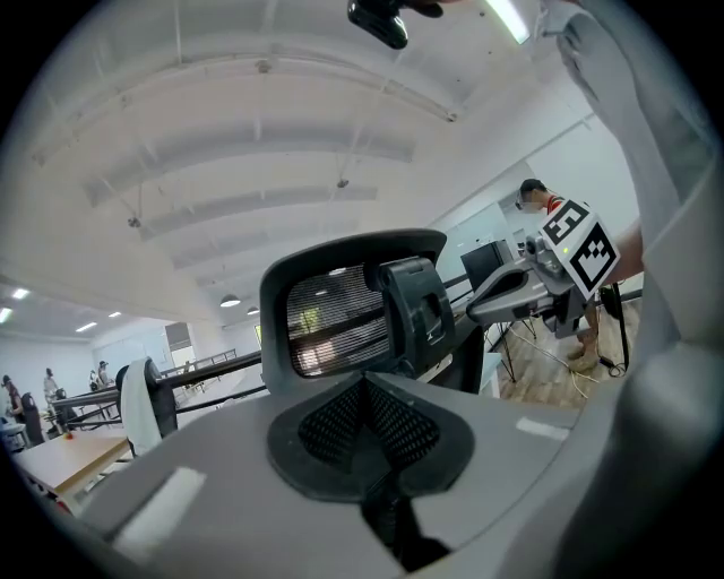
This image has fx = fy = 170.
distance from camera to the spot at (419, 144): 2.61 metres
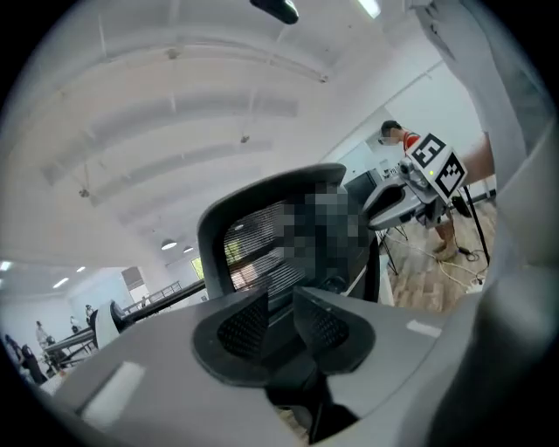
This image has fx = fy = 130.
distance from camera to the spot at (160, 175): 2.48 metres
